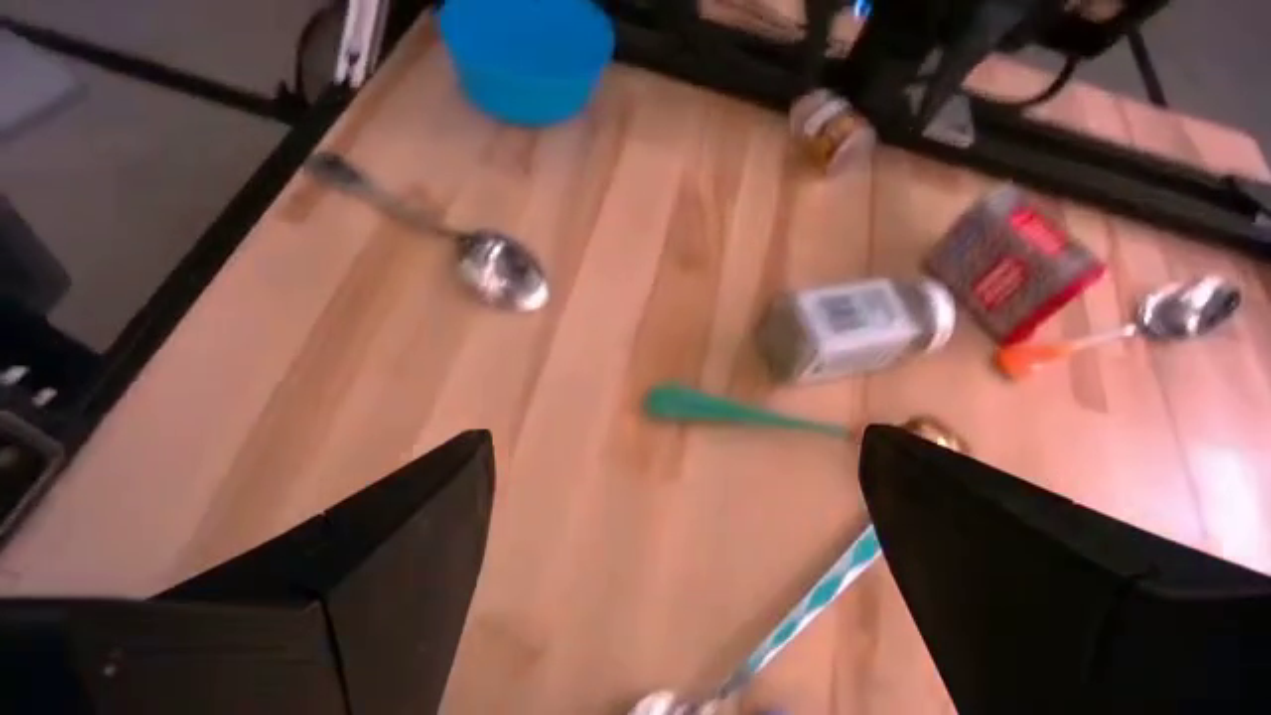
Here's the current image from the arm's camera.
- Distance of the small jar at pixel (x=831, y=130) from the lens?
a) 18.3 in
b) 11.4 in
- a) 18.3 in
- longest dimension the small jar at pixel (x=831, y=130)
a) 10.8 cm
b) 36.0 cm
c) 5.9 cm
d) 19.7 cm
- c) 5.9 cm
